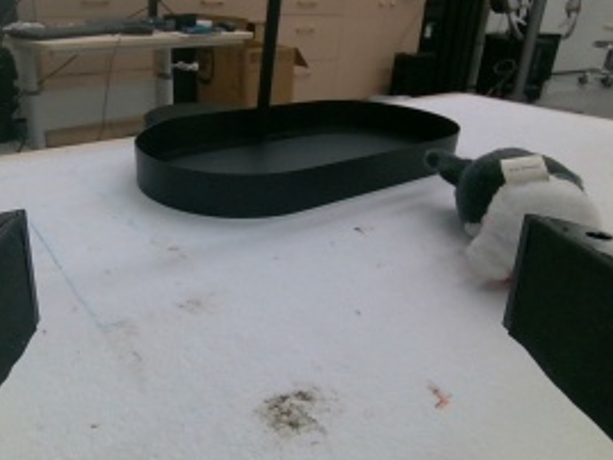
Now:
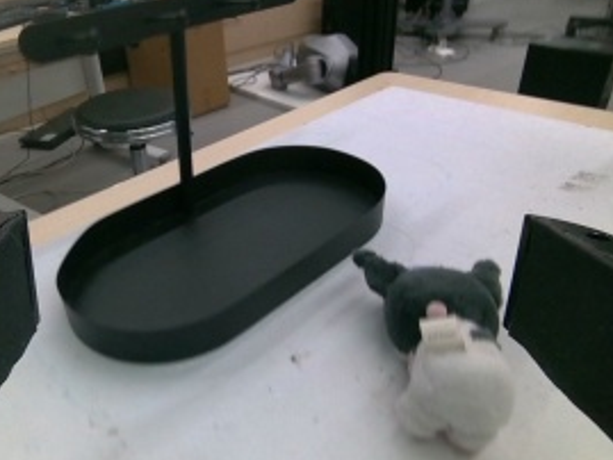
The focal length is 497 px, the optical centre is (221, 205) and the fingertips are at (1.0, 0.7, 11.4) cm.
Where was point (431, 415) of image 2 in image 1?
[507, 243]
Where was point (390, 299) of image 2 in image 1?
[465, 176]
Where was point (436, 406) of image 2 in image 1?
[514, 230]
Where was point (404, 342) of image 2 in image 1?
[476, 211]
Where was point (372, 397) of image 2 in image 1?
[438, 260]
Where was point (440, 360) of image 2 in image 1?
[522, 189]
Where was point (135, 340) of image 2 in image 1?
[204, 182]
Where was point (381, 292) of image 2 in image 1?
[453, 180]
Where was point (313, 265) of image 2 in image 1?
[383, 168]
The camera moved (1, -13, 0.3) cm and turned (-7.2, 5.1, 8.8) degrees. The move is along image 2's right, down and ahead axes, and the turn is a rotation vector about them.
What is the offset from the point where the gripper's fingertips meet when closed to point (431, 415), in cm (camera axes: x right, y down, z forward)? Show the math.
Match in image 1: (507, 243)
Lens distortion: small
Without the rotation = (507, 243) rotated by (7.2, -5.1, -8.8) degrees = (449, 141)
Parallax in y = 141 − 415 = -274 px
Pixels from centre = 141 − 205 = -64 px
Depth = (focal length × move down − pixels from centre × move ahead) ÷ parallax = (497 × (-13) − (-64) × 0.3) ÷ (-274) = (-6461 − (-19.2)) ÷ (-274) = -6441.8 ÷ (-274) = 23.5 cm
Right of the camera ≈ 10.1 cm
Down from the camera ≈ 10.1 cm
Offset = (right, down, depth) − fingertips = (10.1, 10.1, 23.5) − (1.0, 0.7, 11.4) = (9.1, 9.4, 12.1) cm
Between the fingers? no
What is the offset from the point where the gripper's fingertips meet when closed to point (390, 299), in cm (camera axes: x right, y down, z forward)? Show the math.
Match in image 1: (465, 176)
Lens distortion: small
Without the rotation = (465, 176) rotated by (7.2, -5.1, -8.8) degrees = (405, 82)
Parallax in y = 82 − 299 = -217 px
Pixels from centre = 82 − 205 = -123 px
Depth = (focal length × move down − pixels from centre × move ahead) ÷ parallax = (497 × (-13) − (-123) × 0.3) ÷ (-217) = (-6461 − (-36.9)) ÷ (-217) = -6424.1 ÷ (-217) = 29.6 cm
Right of the camera = (x − centre x) × depth ÷ focal length = (390 − 221) × 29.6 ÷ 497 = 10.1 cm
Down from the camera = (y − centre y) × depth ÷ focal length = (299 − 205) × 29.6 ÷ 497 = 5.6 cm
Offset = (right, down, depth) − fingertips = (10.1, 5.6, 29.6) − (1.0, 0.7, 11.4) = (9.1, 4.9, 18.2) cm
Between the fingers? no
